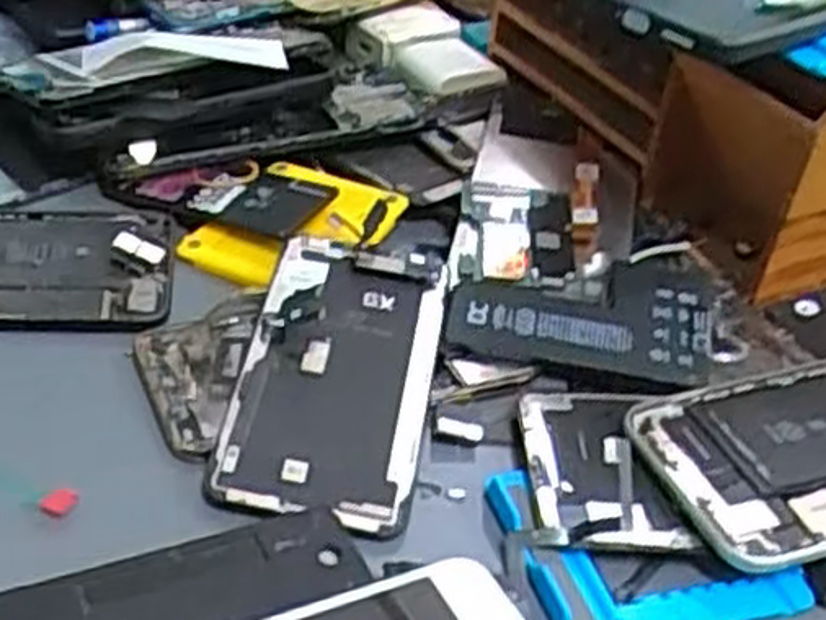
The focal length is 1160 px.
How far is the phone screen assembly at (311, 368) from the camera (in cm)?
41.5
